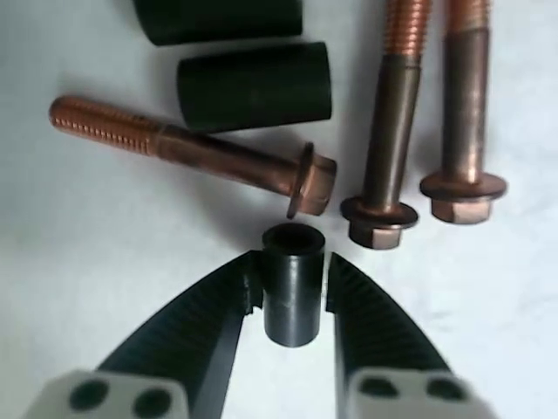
camera distance: point [387, 264] less than point [409, 348]? Answer yes or no. Answer: No.
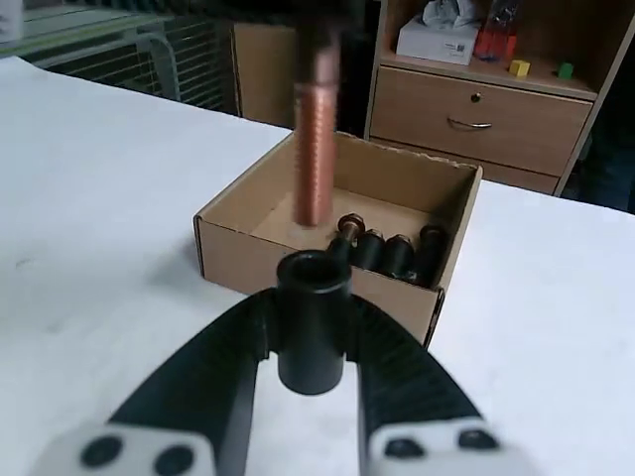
camera distance: the black sleeve located at [313, 288] less than point [549, 168]? Answer yes or no. Answer: Yes.
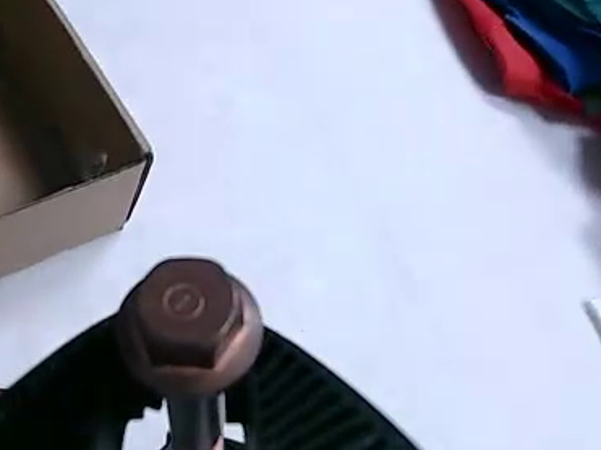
camera distance: point [167, 214] less than the copper-coloured flanged bolt located at [188, 329]? Answer yes or no. Answer: No.
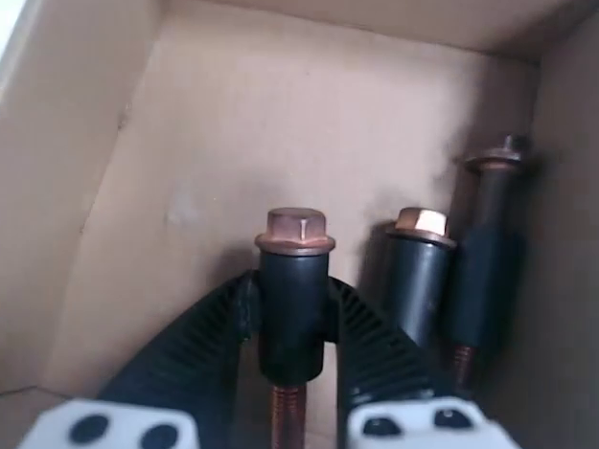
camera distance: point [405, 244] less than the cardboard box located at [107, 187]? Answer yes or no. Answer: Yes.
